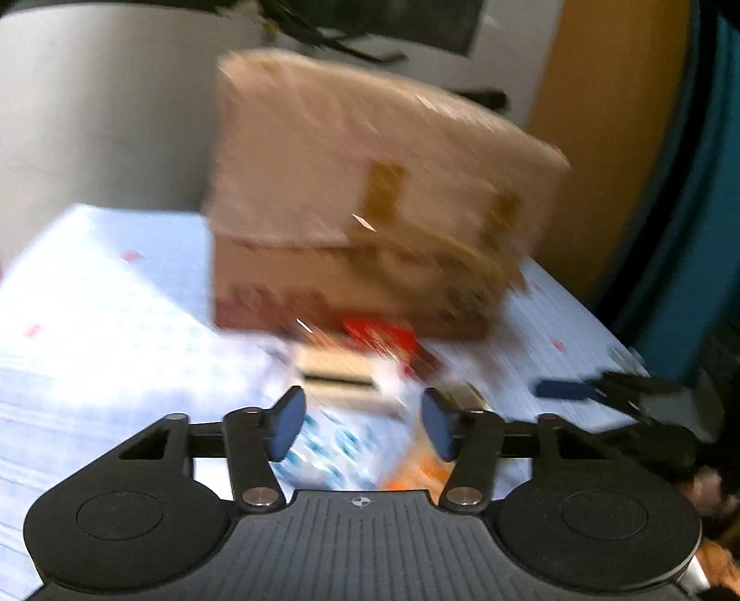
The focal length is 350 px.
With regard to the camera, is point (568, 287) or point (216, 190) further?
point (568, 287)

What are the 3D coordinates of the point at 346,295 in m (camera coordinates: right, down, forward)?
(-0.016, -0.011, 0.295)

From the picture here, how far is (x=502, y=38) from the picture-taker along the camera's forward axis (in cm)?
100.1

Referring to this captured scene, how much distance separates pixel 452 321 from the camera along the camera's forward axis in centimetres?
34.2

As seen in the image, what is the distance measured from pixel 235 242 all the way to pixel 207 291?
125 millimetres

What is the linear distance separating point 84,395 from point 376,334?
266 millimetres

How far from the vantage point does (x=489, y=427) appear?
8.8cm

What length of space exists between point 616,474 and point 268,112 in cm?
24.3

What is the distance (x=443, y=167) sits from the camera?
23.6cm

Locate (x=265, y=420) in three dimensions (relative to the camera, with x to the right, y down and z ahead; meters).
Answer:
(-0.029, 0.032, 0.093)

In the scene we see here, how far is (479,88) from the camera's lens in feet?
3.771

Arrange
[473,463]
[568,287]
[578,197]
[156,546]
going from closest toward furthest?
[156,546], [473,463], [578,197], [568,287]

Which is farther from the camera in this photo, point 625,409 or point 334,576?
point 625,409

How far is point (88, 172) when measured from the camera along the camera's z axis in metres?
0.865

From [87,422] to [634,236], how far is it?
3.155 ft

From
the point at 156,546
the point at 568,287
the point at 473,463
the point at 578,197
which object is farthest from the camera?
the point at 568,287

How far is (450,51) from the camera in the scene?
113.7cm

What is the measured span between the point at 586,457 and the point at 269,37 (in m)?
1.957

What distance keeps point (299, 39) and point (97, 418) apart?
117.8 cm

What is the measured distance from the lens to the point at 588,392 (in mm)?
227

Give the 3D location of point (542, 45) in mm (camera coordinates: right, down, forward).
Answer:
(717, -1056, 934)

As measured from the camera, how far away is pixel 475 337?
1.198ft

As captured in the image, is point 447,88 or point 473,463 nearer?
point 473,463
